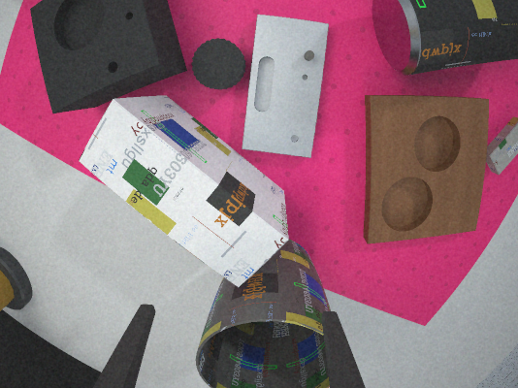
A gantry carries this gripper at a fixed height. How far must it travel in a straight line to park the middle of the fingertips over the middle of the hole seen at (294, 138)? approximately 71 millimeters
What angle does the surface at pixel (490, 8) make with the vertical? approximately 84°
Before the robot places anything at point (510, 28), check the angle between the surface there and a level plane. approximately 19°
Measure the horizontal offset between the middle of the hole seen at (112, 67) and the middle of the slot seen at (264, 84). approximately 93 millimeters
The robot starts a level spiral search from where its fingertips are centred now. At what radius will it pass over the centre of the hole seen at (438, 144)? approximately 161 millimeters
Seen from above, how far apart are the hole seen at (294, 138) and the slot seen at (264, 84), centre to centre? approximately 45 millimeters
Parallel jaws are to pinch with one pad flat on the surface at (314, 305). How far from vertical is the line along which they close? approximately 89°
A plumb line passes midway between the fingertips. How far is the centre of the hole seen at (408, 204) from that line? approximately 127 millimeters
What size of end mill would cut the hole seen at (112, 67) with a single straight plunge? approximately 7 millimeters
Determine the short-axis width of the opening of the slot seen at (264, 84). approximately 11 millimeters
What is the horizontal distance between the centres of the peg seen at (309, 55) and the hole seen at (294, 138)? approximately 61 millimeters
